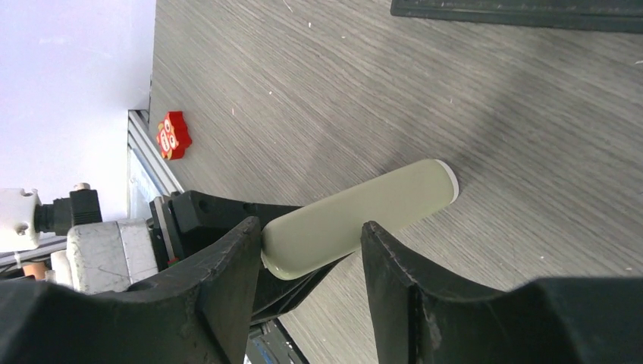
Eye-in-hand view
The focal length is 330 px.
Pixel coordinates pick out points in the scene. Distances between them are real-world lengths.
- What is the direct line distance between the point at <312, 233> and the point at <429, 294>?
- Around 8.7 cm.
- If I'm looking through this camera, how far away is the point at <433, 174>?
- The point at <433, 174> sits about 18.1 cm away.
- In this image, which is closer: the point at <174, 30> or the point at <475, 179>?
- The point at <475, 179> is in front.
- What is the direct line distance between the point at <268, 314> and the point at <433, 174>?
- That's roughly 12.9 cm.
